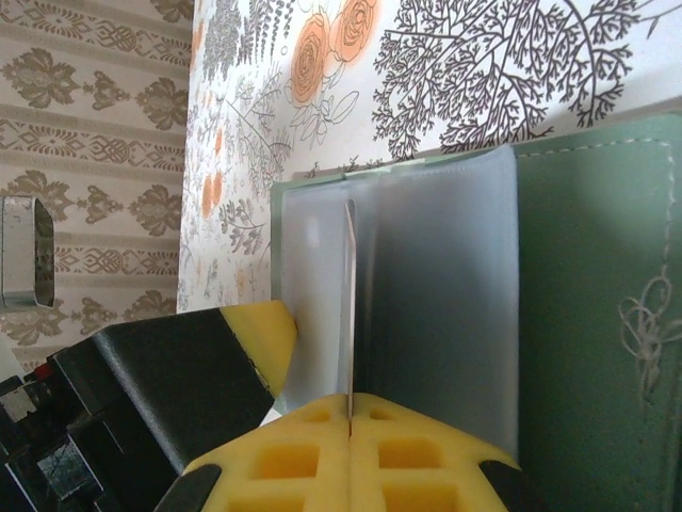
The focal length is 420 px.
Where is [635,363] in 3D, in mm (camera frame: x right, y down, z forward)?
(47, 17, 67)

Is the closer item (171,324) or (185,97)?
(171,324)

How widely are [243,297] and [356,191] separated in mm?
153

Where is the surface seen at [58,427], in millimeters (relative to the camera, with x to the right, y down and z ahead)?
(-96, 58, 138)

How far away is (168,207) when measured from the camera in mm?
562

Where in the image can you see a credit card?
[348,299]

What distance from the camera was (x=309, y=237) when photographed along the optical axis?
0.522ft

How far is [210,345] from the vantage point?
13.0 cm

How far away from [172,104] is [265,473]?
1.907 feet

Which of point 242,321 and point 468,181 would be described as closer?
point 468,181

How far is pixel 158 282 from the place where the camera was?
56.2cm

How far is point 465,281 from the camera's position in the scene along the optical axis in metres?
0.093

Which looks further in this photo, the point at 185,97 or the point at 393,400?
the point at 185,97

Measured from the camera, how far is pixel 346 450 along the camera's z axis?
67 millimetres

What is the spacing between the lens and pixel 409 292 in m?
0.109

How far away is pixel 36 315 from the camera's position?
0.498m

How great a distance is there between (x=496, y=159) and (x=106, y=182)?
555 millimetres

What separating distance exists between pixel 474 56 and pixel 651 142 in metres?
0.049
